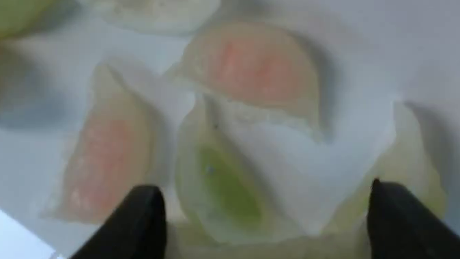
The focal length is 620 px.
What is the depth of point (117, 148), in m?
0.175
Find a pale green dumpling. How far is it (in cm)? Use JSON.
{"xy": [227, 208], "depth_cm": 17.0}
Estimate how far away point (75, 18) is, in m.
0.172
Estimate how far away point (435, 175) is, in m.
0.171
